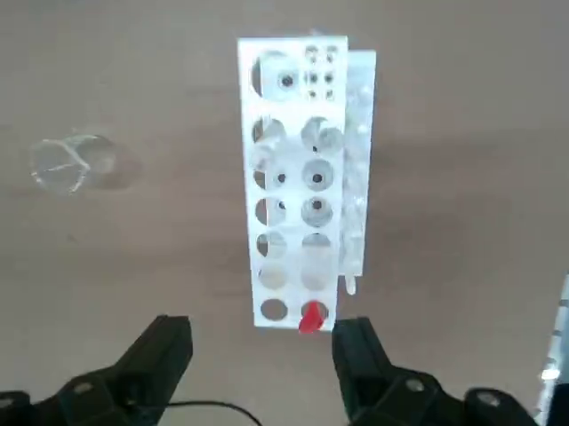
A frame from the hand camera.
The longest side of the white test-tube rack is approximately 7.8 inches.
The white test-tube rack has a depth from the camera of 9.5 inches.
